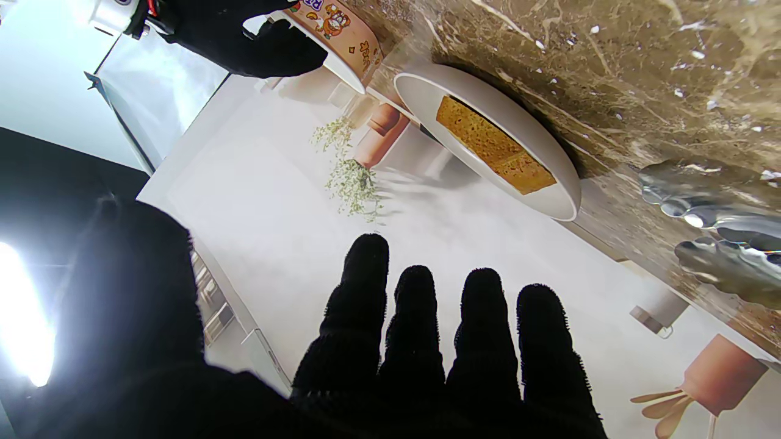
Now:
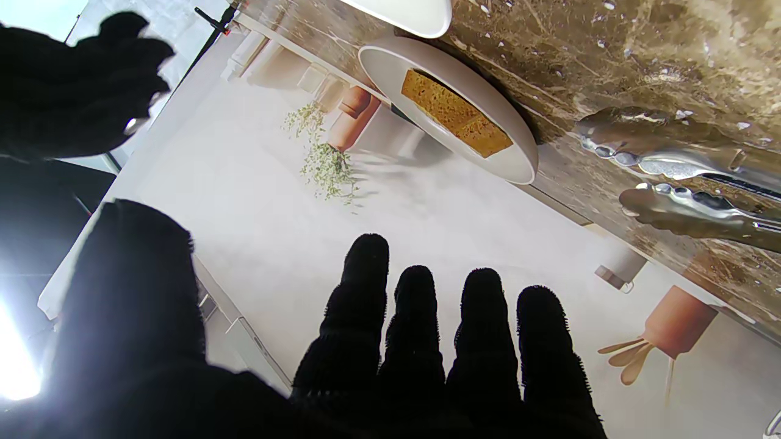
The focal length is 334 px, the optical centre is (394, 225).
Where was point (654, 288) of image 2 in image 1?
[696, 334]
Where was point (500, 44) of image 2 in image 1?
[553, 80]
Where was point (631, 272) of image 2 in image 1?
[671, 315]
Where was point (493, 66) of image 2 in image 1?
[541, 101]
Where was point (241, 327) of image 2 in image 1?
[256, 339]
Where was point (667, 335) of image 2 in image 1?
[709, 388]
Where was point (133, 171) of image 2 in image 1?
[164, 176]
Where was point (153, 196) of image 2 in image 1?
[180, 201]
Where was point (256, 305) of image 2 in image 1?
[272, 318]
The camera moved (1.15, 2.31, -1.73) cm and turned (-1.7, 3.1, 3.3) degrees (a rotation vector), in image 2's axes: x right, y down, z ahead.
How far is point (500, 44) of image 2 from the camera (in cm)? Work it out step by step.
Match in image 1: (553, 80)
Lens distortion: small
With the camera's turn undone = (553, 80) rotated by (1.7, -3.1, -3.3) degrees = (525, 63)
Shift in x = 525 - 500 = 25 px
Pixels from centre = 525 - 394 = 131 px
Depth = (focal length * move right - pixels from centre * move ahead) / shift = (334 * 1.15 - 131 * (-1.73)) / 25 = (384.1 - (-226.63)) / 25 = 610.73 / 25 = 24.4 cm
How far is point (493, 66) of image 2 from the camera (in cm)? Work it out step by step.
Match in image 1: (541, 101)
Lens distortion: small
With the camera's turn undone = (541, 101) rotated by (1.7, -3.1, -3.3) degrees = (514, 85)
Shift in x = 514 - 493 = 21 px
Pixels from centre = 514 - 394 = 120 px
Depth = (focal length * move right - pixels from centre * move ahead) / shift = (334 * 1.15 - 120 * (-1.73)) / 21 = (384.1 - (-207.6)) / 21 = 591.7 / 21 = 28.2 cm
